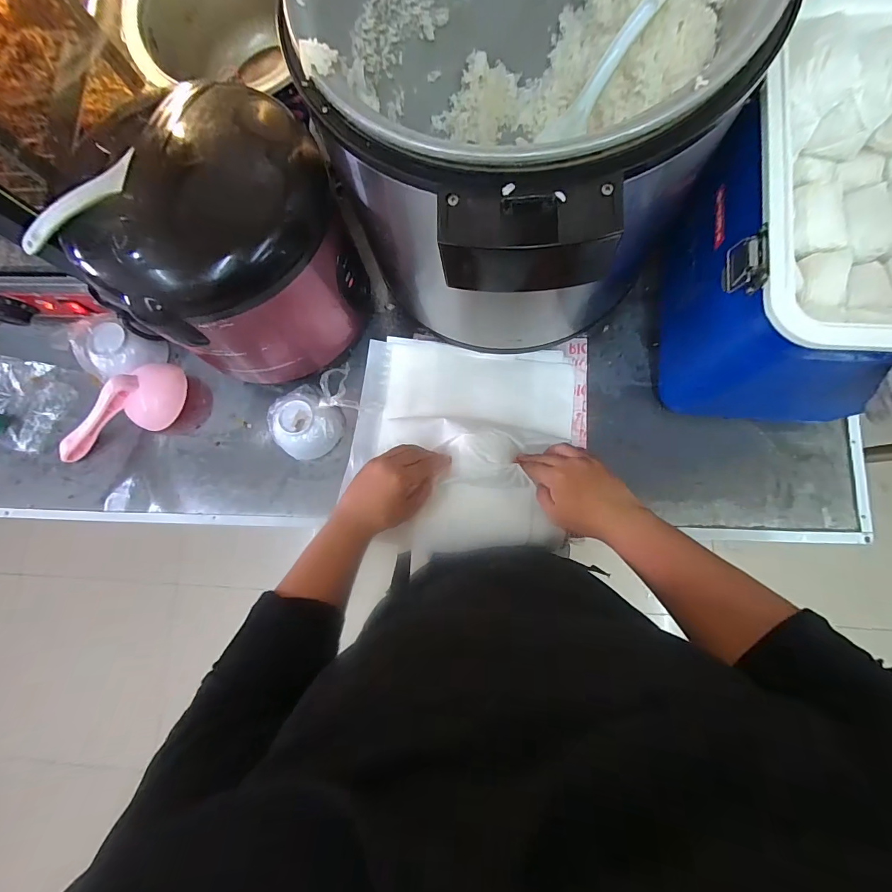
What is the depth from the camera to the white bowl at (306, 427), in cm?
52.4
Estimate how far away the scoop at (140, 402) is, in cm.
54.6
